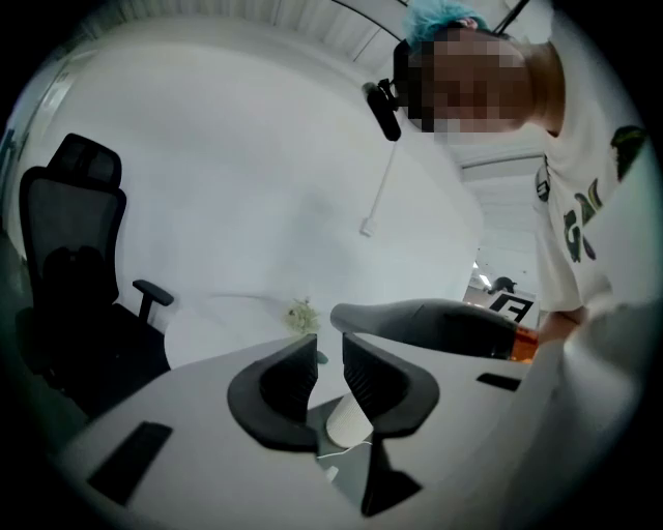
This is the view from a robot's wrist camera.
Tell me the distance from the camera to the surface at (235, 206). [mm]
617 millimetres
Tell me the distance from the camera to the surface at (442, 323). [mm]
86 millimetres
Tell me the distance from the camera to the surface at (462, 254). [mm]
1440 millimetres
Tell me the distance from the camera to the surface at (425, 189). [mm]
1024 millimetres
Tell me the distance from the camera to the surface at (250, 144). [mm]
571 millimetres
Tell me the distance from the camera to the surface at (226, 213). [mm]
607 millimetres
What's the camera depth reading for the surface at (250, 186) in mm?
621 millimetres
